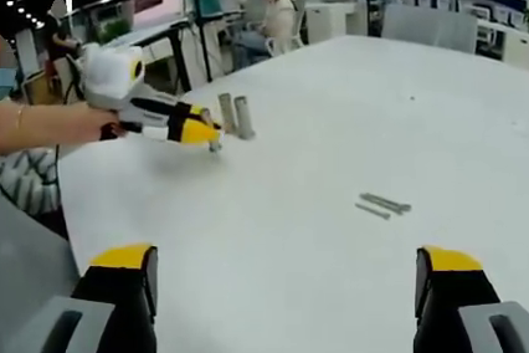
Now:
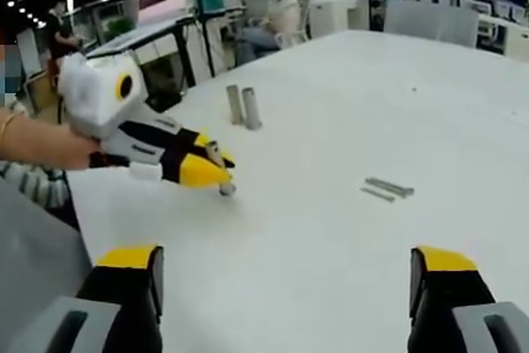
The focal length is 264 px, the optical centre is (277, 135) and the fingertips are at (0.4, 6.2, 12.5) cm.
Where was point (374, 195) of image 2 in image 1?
[369, 212]
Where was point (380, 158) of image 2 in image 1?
[377, 170]
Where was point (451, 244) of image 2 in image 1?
[454, 247]
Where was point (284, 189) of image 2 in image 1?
[277, 202]
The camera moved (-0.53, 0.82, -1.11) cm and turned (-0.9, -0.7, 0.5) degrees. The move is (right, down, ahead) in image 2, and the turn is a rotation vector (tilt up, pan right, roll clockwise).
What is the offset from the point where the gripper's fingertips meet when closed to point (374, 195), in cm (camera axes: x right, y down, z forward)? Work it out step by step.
Same point in image 1: (369, 212)
Lens distortion: too large to triangulate
Depth by eye ≈ 26.3 cm
Right of the camera ≈ 10.3 cm
Down from the camera ≈ 6.5 cm
Offset = (right, down, depth) − fingertips = (10.3, 6.5, 26.3) − (0.4, 6.2, 12.5) = (9.9, 0.3, 13.8) cm
Would the fingertips close on that exact spot? no
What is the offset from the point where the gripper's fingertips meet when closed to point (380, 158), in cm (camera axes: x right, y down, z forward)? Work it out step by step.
Same point in image 1: (377, 170)
Lens distortion: small
Without the rotation = (377, 170) rotated by (0.9, 0.7, -0.5) degrees = (381, 165)
Disparity in y = 165 − 158 = 7 px, too small to triangulate
Depth by eye ≈ 31.5 cm
Right of the camera ≈ 13.0 cm
Down from the camera ≈ 2.9 cm
Offset = (right, down, depth) − fingertips = (13.0, 2.9, 31.5) − (0.4, 6.2, 12.5) = (12.6, -3.3, 19.0) cm
Would the fingertips close on that exact spot? no
